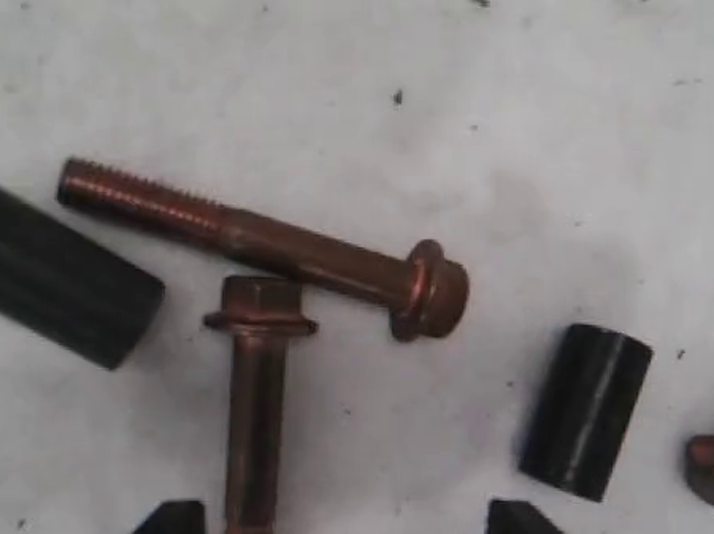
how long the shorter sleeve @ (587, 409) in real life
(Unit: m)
My estimate is 0.034 meters.
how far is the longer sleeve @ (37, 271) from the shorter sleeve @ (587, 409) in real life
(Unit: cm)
It comes to 10.6 centimeters.
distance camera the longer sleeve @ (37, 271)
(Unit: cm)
Around 12.2 centimeters.
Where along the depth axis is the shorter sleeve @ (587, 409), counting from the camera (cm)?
Depth: 15.8 centimeters.
